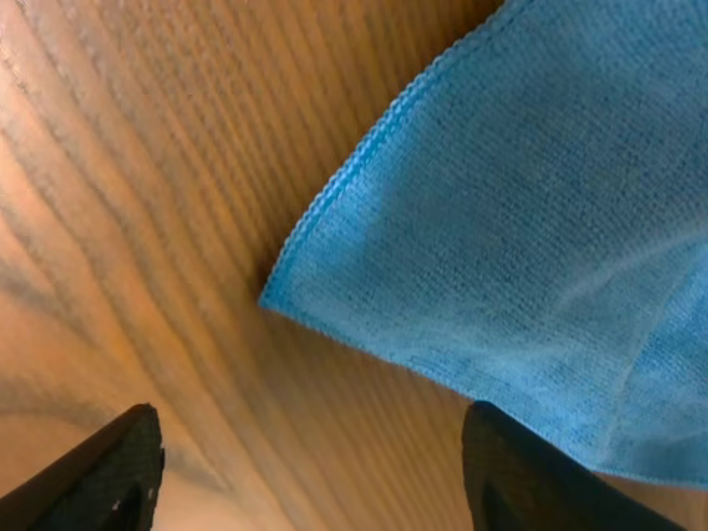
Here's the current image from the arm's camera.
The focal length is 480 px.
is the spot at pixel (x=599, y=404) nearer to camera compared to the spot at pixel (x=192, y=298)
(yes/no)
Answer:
no
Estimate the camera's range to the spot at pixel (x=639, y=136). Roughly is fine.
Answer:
approximately 13 cm
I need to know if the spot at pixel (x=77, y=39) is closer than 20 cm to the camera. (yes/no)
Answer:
yes
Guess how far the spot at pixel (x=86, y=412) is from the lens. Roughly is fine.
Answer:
approximately 13 cm
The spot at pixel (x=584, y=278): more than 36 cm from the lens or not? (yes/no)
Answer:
no
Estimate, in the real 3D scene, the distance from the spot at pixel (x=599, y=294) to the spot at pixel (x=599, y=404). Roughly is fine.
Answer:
approximately 6 cm
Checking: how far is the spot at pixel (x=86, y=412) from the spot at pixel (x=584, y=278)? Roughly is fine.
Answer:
approximately 15 cm
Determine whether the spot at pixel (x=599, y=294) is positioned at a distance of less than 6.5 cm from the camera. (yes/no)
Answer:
no
